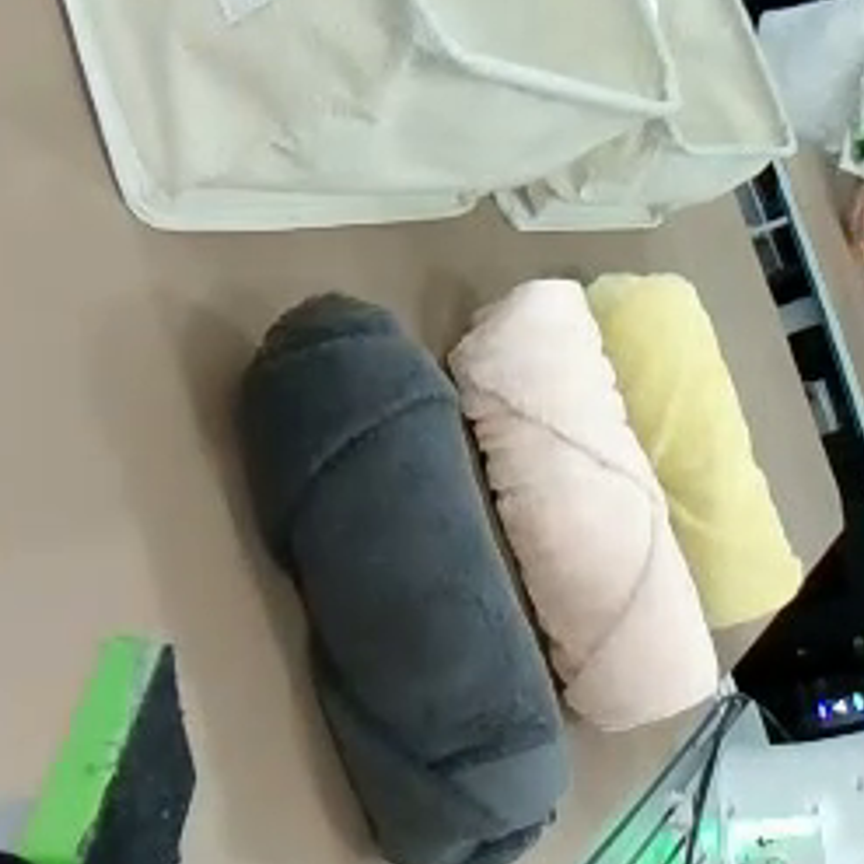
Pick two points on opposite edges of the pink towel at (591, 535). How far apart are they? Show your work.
Actual size ≈ 20.9 cm
Opposite edges: (504, 298), (659, 718)
Size in the image = √((659 − 504)² + (718 − 298)²) = 448 px
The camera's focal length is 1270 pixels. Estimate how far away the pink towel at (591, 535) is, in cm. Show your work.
Depth = focal length × actual size ÷ size in the image = 1270 × 20.9 ÷ 448 = 59.2 cm
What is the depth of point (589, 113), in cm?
53.3
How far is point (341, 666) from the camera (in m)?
0.429
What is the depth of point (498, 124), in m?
0.497
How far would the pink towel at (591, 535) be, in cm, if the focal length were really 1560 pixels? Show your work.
Depth = focal length × actual size ÷ size in the image = 1560 × 20.9 ÷ 448 = 72.8 cm
